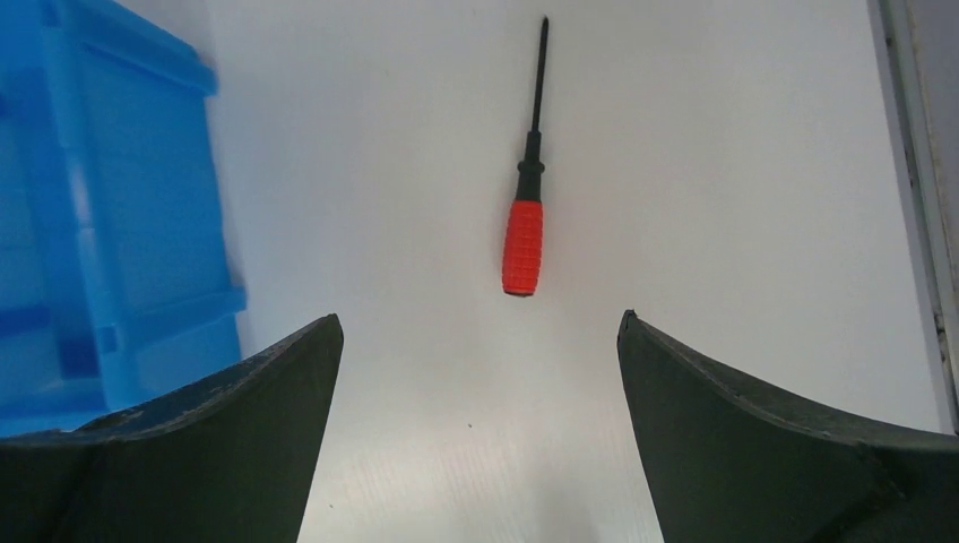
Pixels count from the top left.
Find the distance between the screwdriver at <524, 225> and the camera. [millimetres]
286 mm.
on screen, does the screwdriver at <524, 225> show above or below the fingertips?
Above.
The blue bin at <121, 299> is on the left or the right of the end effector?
Left.
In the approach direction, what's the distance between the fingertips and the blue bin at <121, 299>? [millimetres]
45 mm.
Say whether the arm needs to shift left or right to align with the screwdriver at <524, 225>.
Right.
